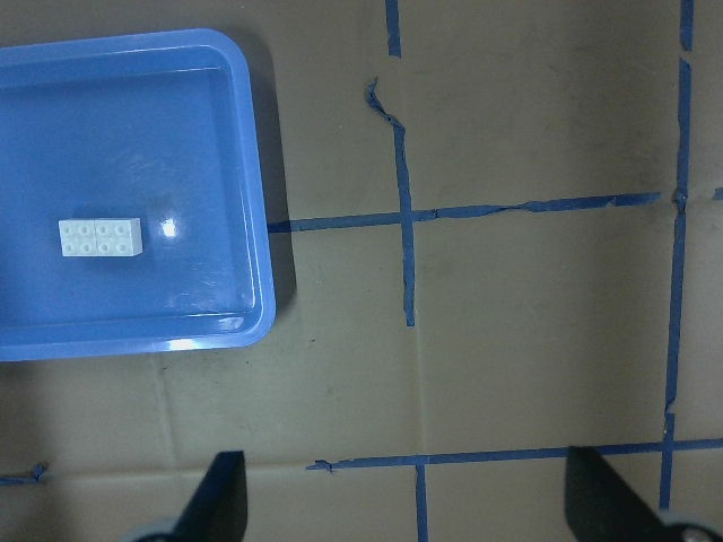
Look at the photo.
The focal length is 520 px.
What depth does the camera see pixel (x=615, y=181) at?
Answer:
44.9cm
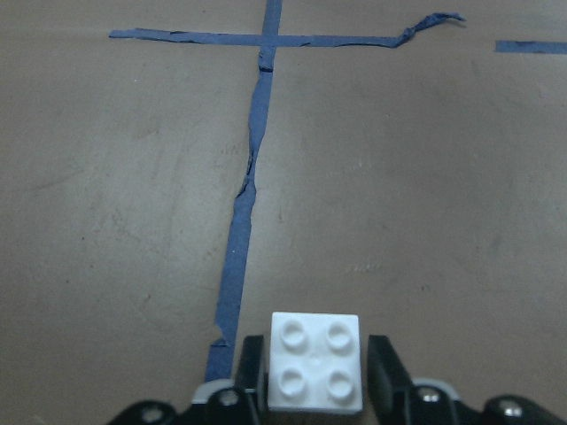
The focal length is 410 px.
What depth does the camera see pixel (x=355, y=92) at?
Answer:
23.0cm
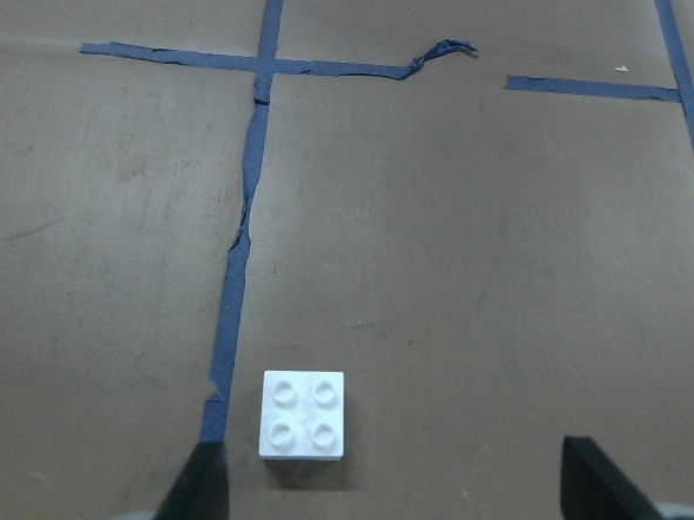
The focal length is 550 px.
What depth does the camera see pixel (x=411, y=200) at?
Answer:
27.4cm
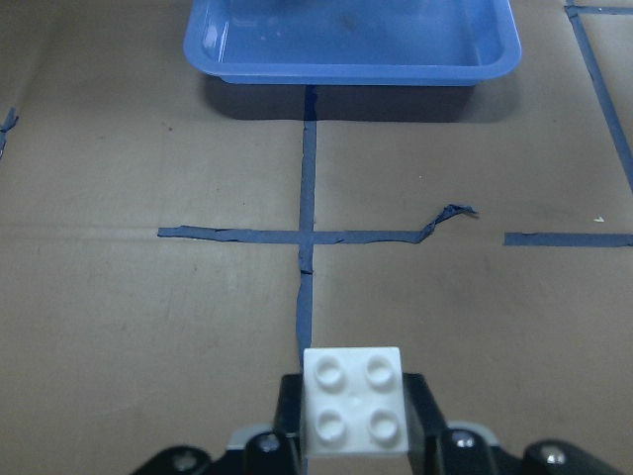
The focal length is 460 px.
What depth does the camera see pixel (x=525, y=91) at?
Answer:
37.7cm
